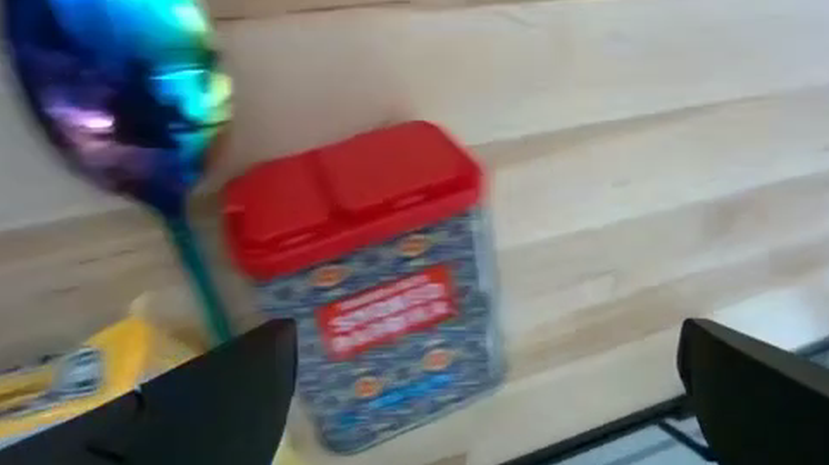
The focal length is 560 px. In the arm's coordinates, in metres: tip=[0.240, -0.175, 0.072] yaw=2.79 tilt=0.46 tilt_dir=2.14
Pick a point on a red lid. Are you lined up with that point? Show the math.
Red lid: pixel (355, 193)
Where the gripper would land: (426, 234)
Error right in the picture ≈ -0.015 m
Error up in the picture ≈ 0.010 m
Picture right, in the arm's axes = (cos(yaw), sin(yaw)) = (cos(2.79), sin(2.79)) = (-0.939, 0.344)
Picture up, in the arm's axes = (-sin(yaw), cos(yaw)) = (-0.344, -0.939)
Move = error right × picture right + error up × picture up = -0.015 × (-0.939, 0.344) + 0.010 × (-0.344, -0.939) = (0.011, -0.015) m
Target = tip + move = (0.240, -0.175) + (0.011, -0.015) = (0.251, -0.190) m
Distance to move = √(0.011² + (-0.015)²) = 0.019 m
Lined up (within 0.02 m)? 0.019 < 0.02, so yes
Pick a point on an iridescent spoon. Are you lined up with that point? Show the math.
Iridescent spoon: pixel (119, 74)
Where the gripper would land: (426, 234)
Error right in the picture ≈ -0.060 m
Error up in the picture ≈ 0.039 m
Picture right, in the arm's axes = (cos(yaw), sin(yaw)) = (cos(2.79), sin(2.79)) = (-0.939, 0.344)
Picture up, in the arm's axes = (-sin(yaw), cos(yaw)) = (-0.344, -0.939)
Move = error right × picture right + error up × picture up = -0.060 × (-0.939, 0.344) + 0.039 × (-0.344, -0.939) = (0.043, -0.057) m
Target = tip + move = (0.240, -0.175) + (0.043, -0.057) = (0.283, -0.232) m
Distance to move = √(0.043² + (-0.057)²) = 0.071 m
Lined up (within 0.02 m)? 0.071 ≥ 0.02, so no
